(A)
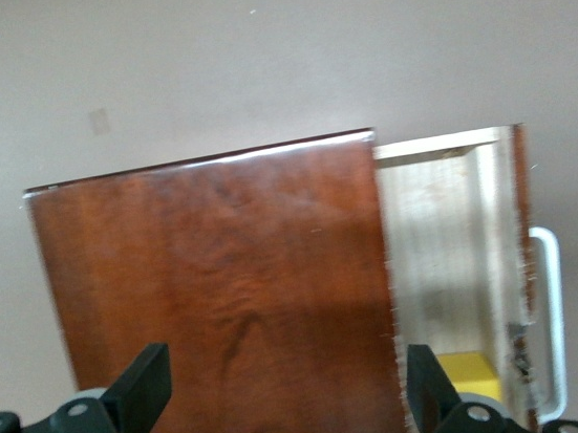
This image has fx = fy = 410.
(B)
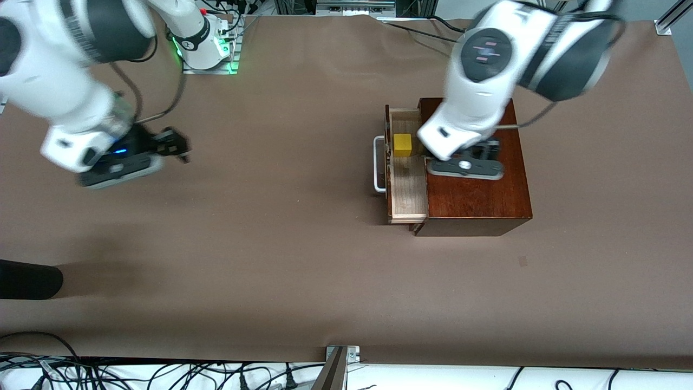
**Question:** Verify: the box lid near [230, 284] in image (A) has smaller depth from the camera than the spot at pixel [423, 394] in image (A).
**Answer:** no

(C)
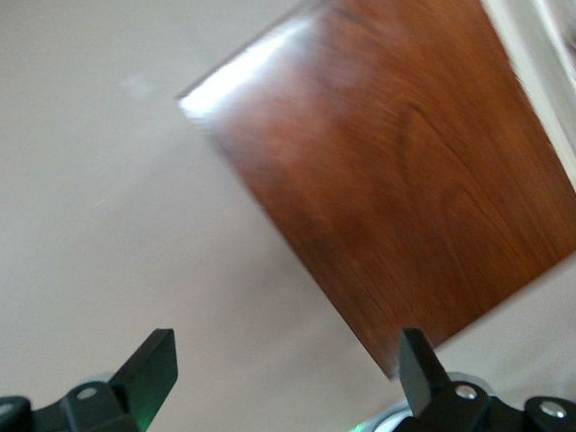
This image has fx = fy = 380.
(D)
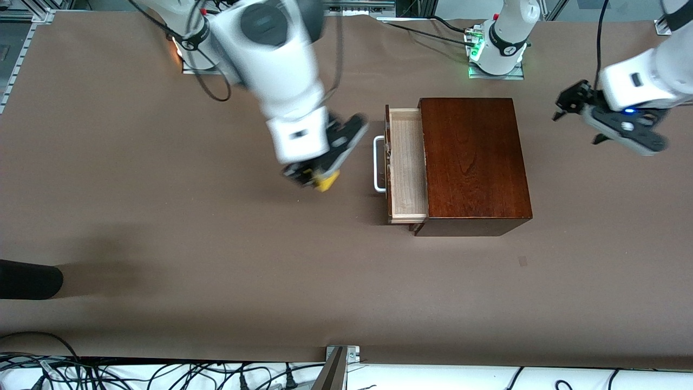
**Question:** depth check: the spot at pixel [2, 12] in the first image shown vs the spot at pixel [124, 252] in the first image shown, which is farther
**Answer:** spot at pixel [2, 12] in the first image shown

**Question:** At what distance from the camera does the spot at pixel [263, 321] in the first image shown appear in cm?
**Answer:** 28.8

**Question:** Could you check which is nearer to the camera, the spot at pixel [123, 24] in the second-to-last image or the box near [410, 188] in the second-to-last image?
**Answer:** box near [410, 188] in the second-to-last image

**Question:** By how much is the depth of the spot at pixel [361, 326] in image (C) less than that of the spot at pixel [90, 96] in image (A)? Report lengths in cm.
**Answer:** 12.5

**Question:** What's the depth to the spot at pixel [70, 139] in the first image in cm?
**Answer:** 51.2

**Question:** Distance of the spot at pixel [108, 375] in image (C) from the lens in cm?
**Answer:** 58.5

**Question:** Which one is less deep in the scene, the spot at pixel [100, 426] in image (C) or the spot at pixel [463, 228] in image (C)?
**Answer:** spot at pixel [100, 426] in image (C)

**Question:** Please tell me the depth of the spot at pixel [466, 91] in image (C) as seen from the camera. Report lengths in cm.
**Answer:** 33.3

